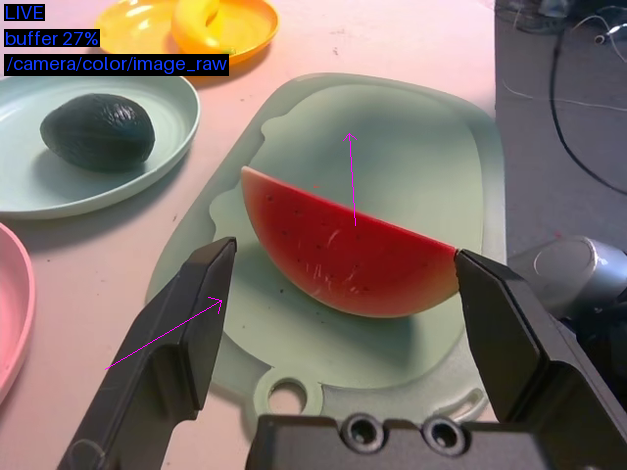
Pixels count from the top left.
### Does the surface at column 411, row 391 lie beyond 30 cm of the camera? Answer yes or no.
no

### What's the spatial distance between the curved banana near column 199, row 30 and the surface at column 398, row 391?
37.4 cm

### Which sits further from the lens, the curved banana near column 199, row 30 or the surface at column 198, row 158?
the curved banana near column 199, row 30

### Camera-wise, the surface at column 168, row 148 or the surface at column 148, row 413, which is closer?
the surface at column 148, row 413

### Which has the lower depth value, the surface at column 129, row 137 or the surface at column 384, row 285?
the surface at column 384, row 285

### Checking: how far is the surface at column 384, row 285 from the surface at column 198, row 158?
19.3 cm

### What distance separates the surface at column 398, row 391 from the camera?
18.5 cm

